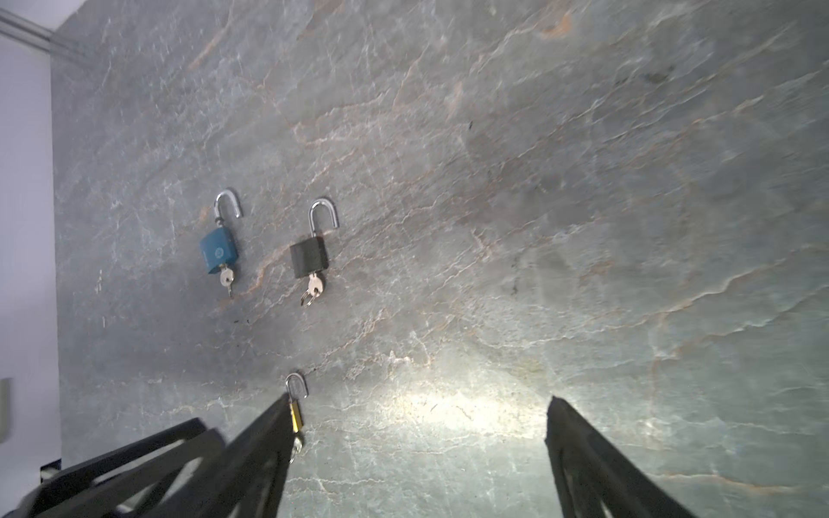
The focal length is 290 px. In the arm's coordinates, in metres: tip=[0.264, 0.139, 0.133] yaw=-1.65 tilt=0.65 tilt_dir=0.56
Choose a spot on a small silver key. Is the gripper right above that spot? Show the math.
Small silver key: at (226, 276)
Where the gripper would land: (486, 332)
Error right in the image ≈ -0.267 m
Error up in the image ≈ 0.033 m
Image right, in the arm's axes = (cos(yaw), sin(yaw)) = (cos(-1.65), sin(-1.65)) = (-0.079, -0.997)
Image up, in the arm's axes = (-sin(yaw), cos(yaw)) = (0.997, -0.079)
Move = error right · image right + error up · image up = -0.267 · (-0.079, -0.997) + 0.033 · (0.997, -0.079) = (0.054, 0.264) m
Goal = tip + move = (0.264, 0.139) + (0.054, 0.264) = (0.318, 0.403) m
Length of the move = √(0.054² + 0.264²) = 0.269 m
Lined up (within 0.02 m)? 0.269 ≥ 0.02, so no
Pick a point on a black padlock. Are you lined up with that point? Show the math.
Black padlock: at (309, 257)
Where the gripper would land: (486, 332)
Error right in the image ≈ -0.151 m
Error up in the image ≈ 0.050 m
Image right, in the arm's axes = (cos(yaw), sin(yaw)) = (cos(-1.65), sin(-1.65)) = (-0.079, -0.997)
Image up, in the arm's axes = (-sin(yaw), cos(yaw)) = (0.997, -0.079)
Move = error right · image right + error up · image up = -0.151 · (-0.079, -0.997) + 0.050 · (0.997, -0.079) = (0.062, 0.147) m
Goal = tip + move = (0.264, 0.139) + (0.062, 0.147) = (0.326, 0.286) m
Length of the move = √(0.062² + 0.147²) = 0.160 m
Lined up (within 0.02 m)? 0.160 ≥ 0.02, so no
